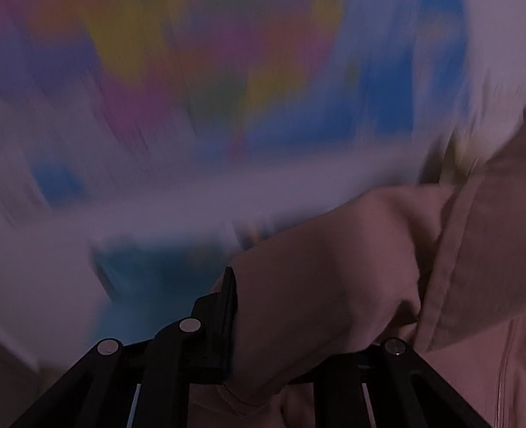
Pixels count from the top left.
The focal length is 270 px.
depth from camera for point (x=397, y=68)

31.0cm

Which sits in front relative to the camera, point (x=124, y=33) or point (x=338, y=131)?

point (x=124, y=33)

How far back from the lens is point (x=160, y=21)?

25.0cm

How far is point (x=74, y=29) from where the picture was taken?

22.7cm

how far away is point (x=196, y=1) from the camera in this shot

24.2cm

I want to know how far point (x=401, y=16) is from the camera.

26.3cm

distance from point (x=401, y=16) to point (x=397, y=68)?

8.3cm

